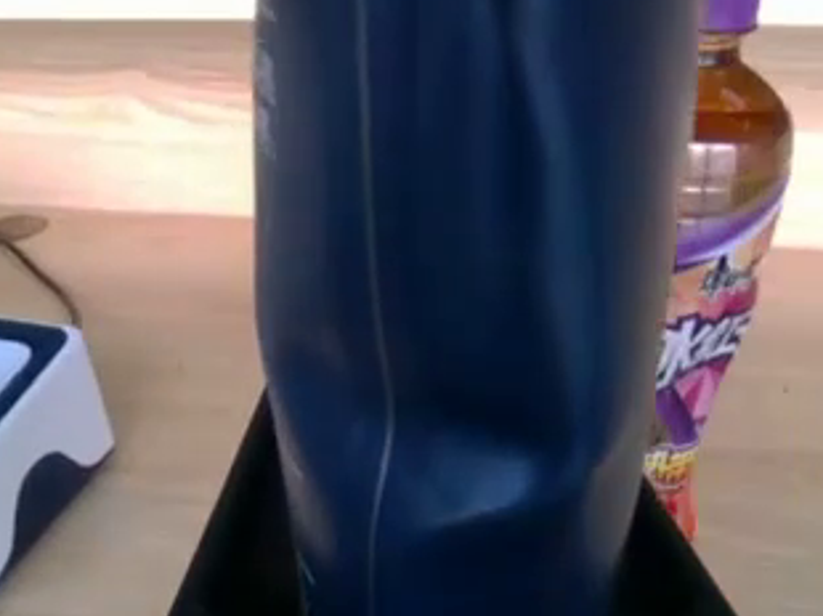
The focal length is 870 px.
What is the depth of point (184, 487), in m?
0.387
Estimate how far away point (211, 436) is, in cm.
41.6
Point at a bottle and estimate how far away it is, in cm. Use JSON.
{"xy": [473, 62], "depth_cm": 4.6}
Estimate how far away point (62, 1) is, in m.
0.452
